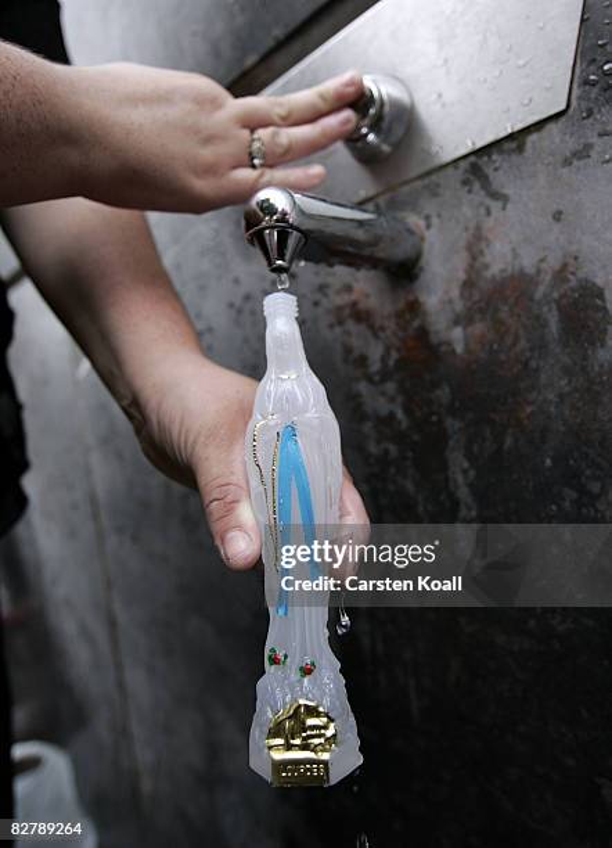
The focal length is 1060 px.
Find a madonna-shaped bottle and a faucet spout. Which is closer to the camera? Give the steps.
Madonna-shaped bottle: at (287, 521), depth ~ 47.4 cm
Faucet spout: at (327, 233), depth ~ 54.0 cm
Depths: 47.4 < 54.0
Closer to the camera: madonna-shaped bottle
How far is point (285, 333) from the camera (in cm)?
49.3
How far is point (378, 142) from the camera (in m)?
0.637
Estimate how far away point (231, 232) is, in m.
0.787
